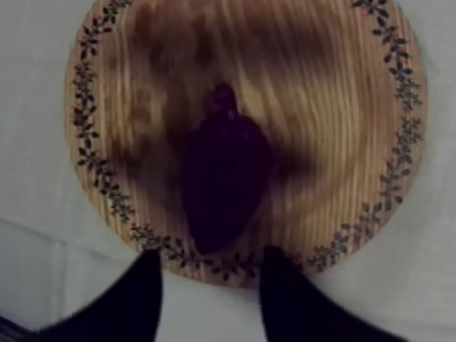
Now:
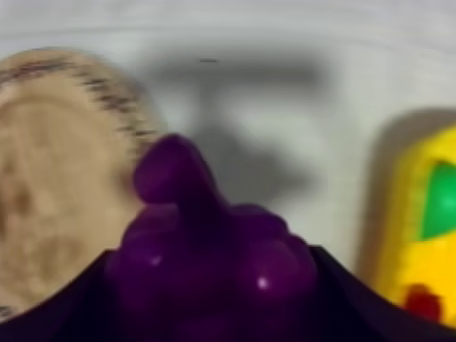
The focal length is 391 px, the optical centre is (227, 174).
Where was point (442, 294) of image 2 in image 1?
out of view
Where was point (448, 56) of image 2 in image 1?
out of view
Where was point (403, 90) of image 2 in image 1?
out of view
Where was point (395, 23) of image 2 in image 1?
out of view
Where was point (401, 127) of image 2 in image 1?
out of view
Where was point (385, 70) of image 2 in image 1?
out of view
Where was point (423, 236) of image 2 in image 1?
out of view
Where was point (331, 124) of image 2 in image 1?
out of view
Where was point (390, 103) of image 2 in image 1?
out of view
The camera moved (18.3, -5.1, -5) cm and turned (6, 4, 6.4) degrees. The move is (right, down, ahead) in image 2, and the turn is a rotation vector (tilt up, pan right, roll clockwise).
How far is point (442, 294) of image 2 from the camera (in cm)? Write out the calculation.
Same point in image 1: out of view, so can't triangulate
Depth ≈ 34.1 cm
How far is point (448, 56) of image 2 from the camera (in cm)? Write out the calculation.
Same point in image 1: out of view, so can't triangulate
Depth ≈ 33.0 cm
